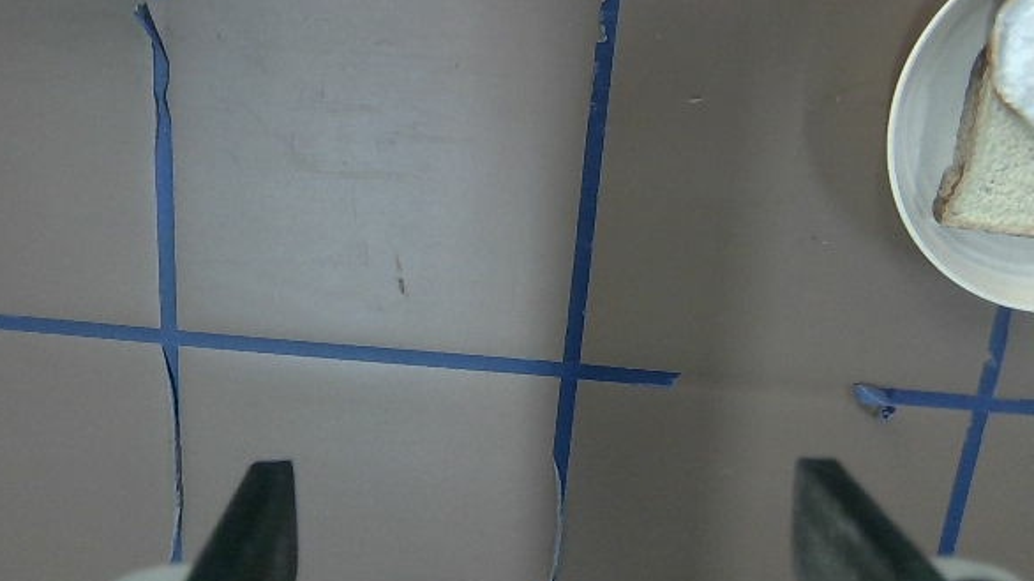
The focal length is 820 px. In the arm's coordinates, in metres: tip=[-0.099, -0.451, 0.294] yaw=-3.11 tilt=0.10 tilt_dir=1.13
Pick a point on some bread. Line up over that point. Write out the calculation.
Bread: pixel (985, 193)
Going straight down, the gripper lands at: (524, 181)
Gap right in the image ≈ 0.239 m
Gap up in the image ≈ -0.008 m
Image right, in the arm's axes = (cos(yaw), sin(yaw)) = (cos(-3.11), sin(-3.11)) = (-1.000, -0.032)
Image up, in the arm's axes = (-sin(yaw), cos(yaw)) = (0.032, -1.000)
Move = gap right · image right + gap up · image up = 0.239 · (-1.000, -0.032) + (-0.008) · (0.032, -1.000) = (-0.239, 0.000) m
Goal = tip + move = (-0.099, -0.451) + (-0.239, 0.000) = (-0.338, -0.451) m
Distance to move = √((-0.239)² + 0.000²) = 0.239 m
Lined up to begin with (within 0.02 m)? 0.239 ≥ 0.02, so no
